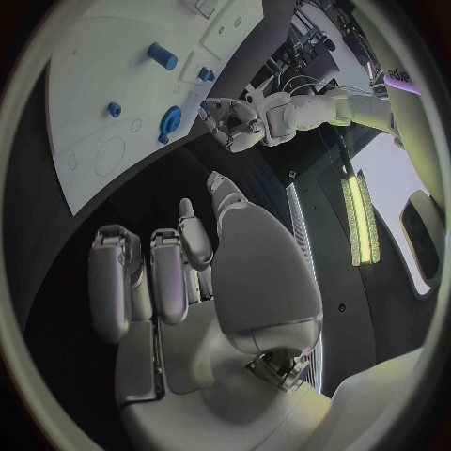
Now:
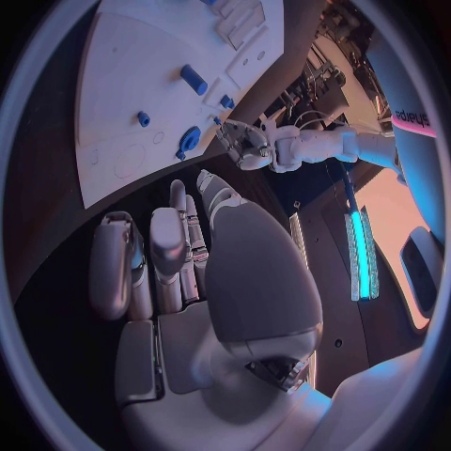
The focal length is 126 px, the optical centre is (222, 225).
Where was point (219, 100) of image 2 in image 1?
[197, 73]
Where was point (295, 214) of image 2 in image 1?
[291, 184]
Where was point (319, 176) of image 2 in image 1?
[313, 143]
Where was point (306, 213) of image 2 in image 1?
[302, 182]
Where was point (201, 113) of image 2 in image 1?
[179, 90]
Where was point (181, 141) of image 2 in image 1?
[162, 124]
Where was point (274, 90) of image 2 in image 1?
[258, 59]
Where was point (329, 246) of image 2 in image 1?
[327, 213]
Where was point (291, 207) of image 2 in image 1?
[287, 177]
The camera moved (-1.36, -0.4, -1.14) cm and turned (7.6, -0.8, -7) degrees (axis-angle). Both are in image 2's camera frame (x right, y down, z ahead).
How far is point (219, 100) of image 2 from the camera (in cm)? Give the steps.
In image 1: (197, 73)
Lens distortion: too large to triangulate
Estimated depth: about 23.2 cm
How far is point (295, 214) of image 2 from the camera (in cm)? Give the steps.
In image 1: (291, 184)
Lens distortion: too large to triangulate
Estimated depth: about 320.6 cm
